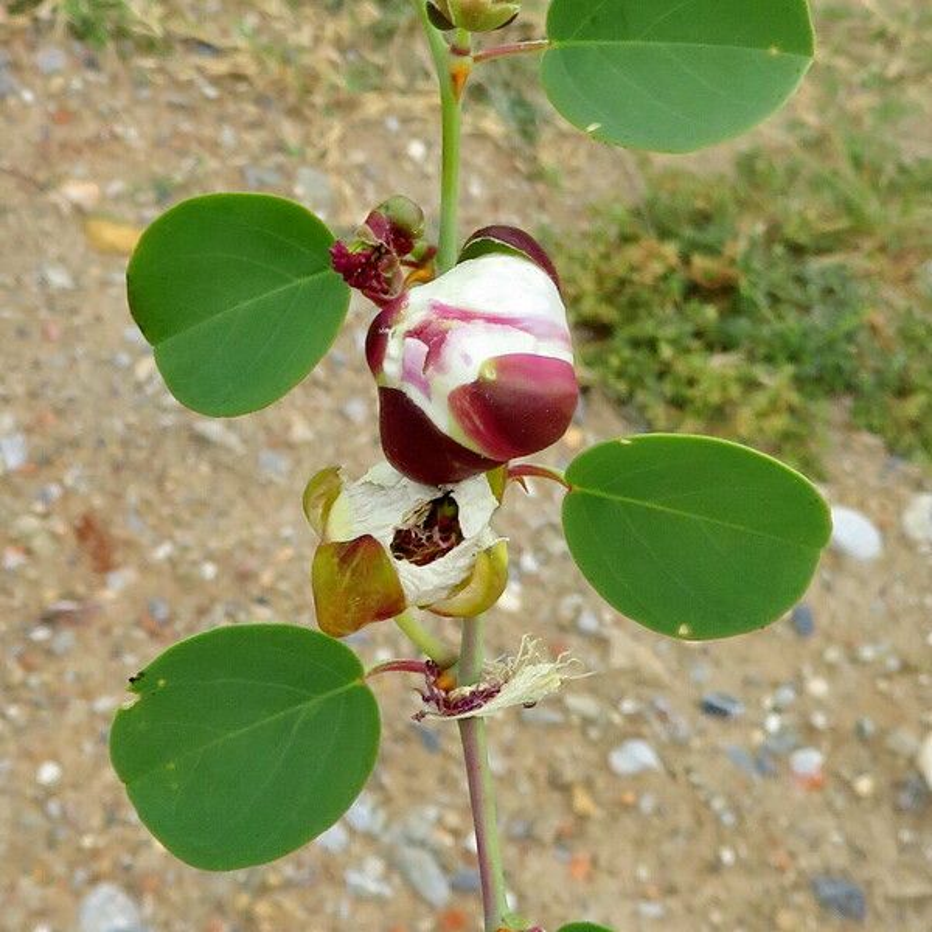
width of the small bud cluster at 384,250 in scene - 1.3 centimeters.
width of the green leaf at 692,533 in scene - 3.3 centimeters.
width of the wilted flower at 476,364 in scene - 3.1 centimeters.
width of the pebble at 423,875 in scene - 1.2 centimeters.
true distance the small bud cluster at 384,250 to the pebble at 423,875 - 45.1 centimeters.
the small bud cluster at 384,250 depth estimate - 31.9 centimeters.
